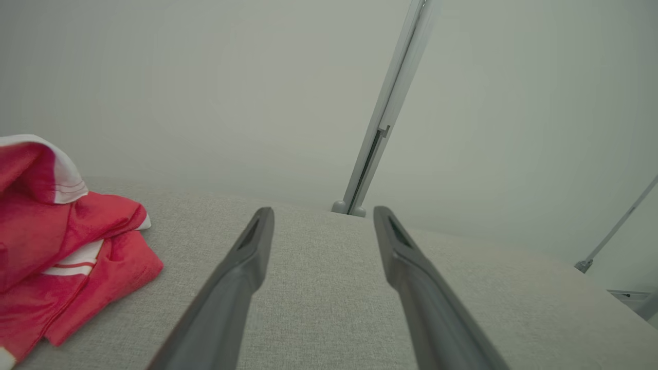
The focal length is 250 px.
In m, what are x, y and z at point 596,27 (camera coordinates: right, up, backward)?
(0.711, 0.453, -0.619)

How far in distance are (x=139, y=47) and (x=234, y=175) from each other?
370 mm

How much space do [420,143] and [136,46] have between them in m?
0.754

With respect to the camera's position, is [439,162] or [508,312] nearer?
[508,312]

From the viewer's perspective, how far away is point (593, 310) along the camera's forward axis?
1.404ft

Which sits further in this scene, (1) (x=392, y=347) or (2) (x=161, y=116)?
(2) (x=161, y=116)

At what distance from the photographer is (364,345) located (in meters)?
0.237

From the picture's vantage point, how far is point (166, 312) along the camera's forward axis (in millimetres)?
213

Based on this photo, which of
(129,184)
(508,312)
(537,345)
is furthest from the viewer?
(129,184)

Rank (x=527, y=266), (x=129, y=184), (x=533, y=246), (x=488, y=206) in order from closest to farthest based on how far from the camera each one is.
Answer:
(x=129, y=184) → (x=527, y=266) → (x=488, y=206) → (x=533, y=246)

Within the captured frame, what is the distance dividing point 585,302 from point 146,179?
1059 mm

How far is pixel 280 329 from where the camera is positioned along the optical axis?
0.229 metres

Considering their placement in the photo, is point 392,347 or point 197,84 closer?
point 392,347

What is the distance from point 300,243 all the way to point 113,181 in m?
0.318

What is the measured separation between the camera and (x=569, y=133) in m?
0.752

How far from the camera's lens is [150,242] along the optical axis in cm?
27.8

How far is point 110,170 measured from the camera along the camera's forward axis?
0.677 metres

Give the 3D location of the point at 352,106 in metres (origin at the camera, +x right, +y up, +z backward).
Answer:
(0.060, 0.244, -0.675)

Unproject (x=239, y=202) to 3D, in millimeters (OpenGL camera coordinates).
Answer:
(-150, -10, -415)

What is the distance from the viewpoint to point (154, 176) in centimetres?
69.7

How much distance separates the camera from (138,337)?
0.622 ft

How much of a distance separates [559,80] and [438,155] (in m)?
0.387

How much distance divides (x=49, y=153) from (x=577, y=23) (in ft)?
3.461
